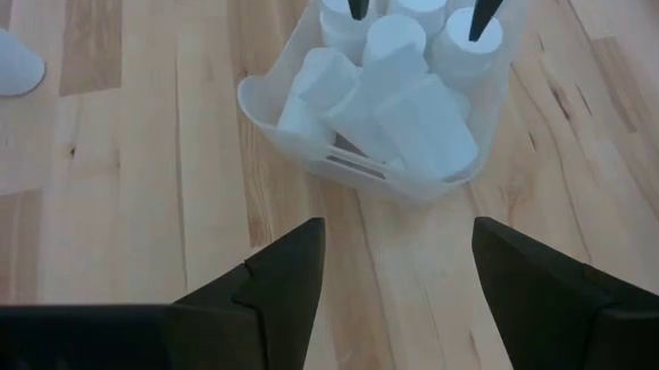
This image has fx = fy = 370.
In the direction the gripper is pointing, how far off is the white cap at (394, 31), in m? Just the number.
0.14
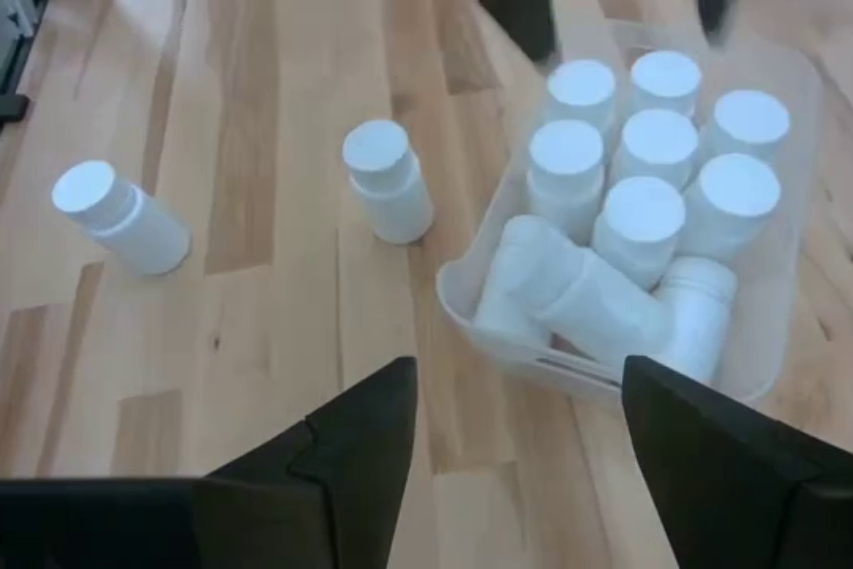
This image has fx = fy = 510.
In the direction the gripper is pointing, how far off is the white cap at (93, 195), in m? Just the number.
0.18
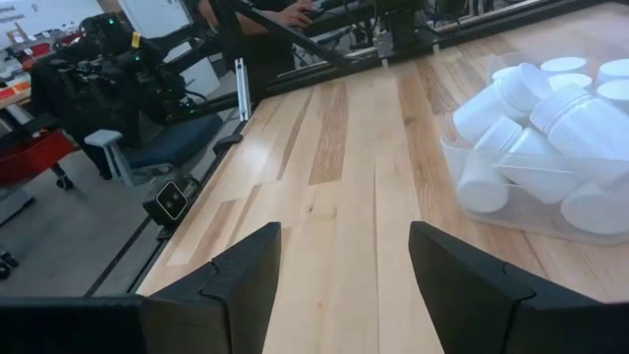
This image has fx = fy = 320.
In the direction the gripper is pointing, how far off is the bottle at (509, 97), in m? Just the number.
0.18
